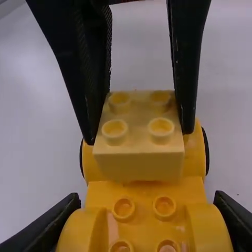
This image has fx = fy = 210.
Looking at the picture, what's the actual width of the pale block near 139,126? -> 33 mm
